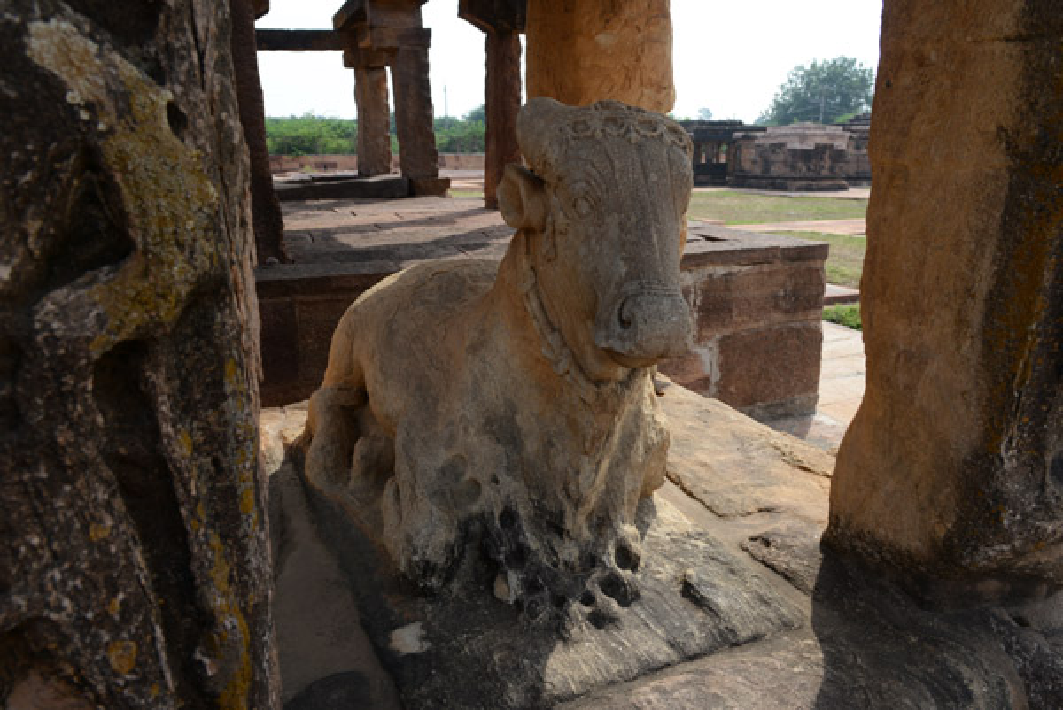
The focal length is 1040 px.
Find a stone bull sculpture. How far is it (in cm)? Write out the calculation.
Pixel: (521, 372)
Edge pixels: (429, 585), (638, 110)
Size in pixels = √((638 - 429)² + (585 - 110)²) = 519 px
Real size ≈ 95.0 cm
Distance = focal length · real size / size in pixels = 1040 · 95.0 / 519 = 190.4 cm
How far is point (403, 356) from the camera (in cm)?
212.7
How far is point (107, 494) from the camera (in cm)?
117.6
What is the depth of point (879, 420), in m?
2.03
